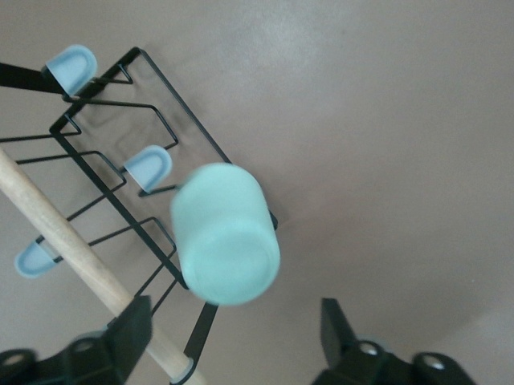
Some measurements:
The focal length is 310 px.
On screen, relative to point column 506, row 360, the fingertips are higher.
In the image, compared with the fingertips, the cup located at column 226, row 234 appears higher.
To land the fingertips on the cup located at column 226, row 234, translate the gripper 0.8 cm left, 3.3 cm up and 2.3 cm forward.
